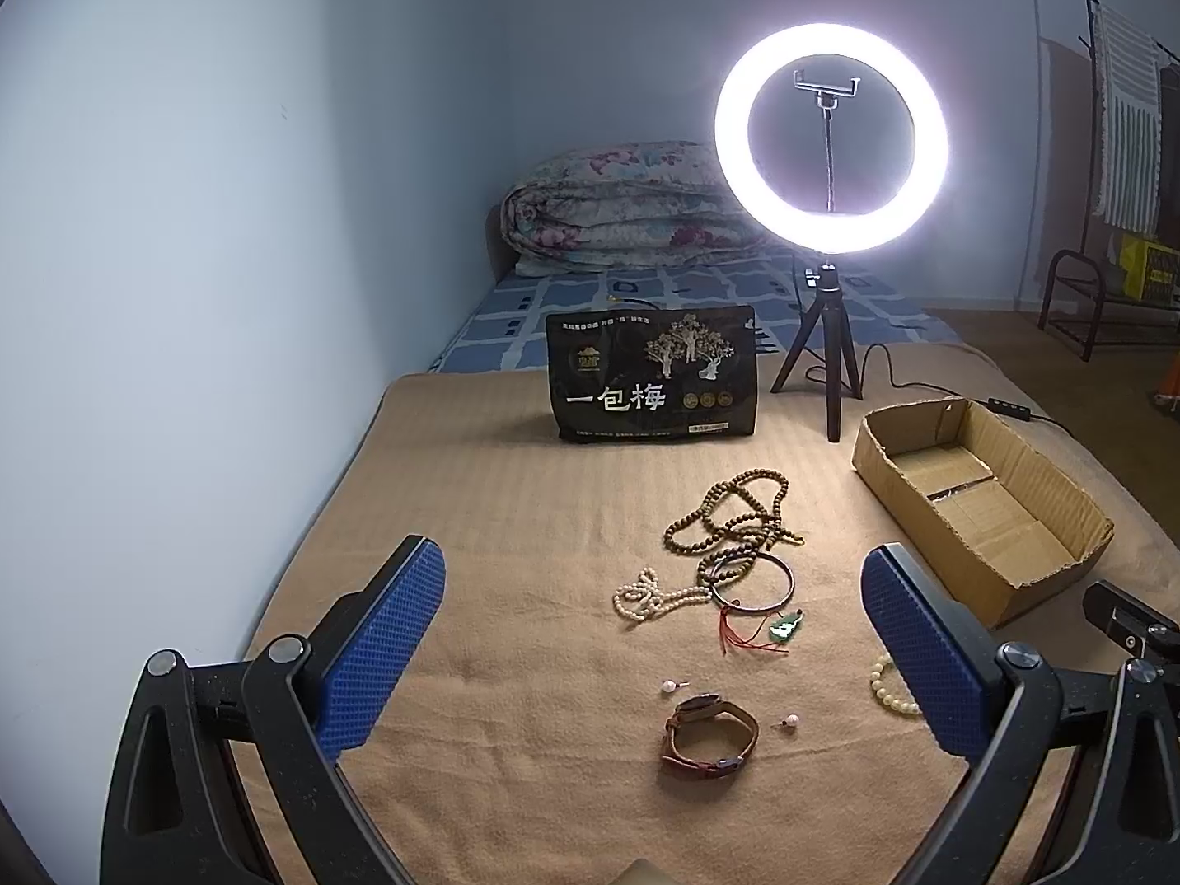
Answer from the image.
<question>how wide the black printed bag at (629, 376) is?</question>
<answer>About 15.0 cm</answer>
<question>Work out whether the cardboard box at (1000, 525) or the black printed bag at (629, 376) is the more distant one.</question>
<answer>The black printed bag</answer>
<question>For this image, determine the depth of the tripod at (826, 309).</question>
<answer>About 57.6 cm</answer>
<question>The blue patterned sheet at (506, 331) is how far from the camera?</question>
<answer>About 97.5 cm</answer>
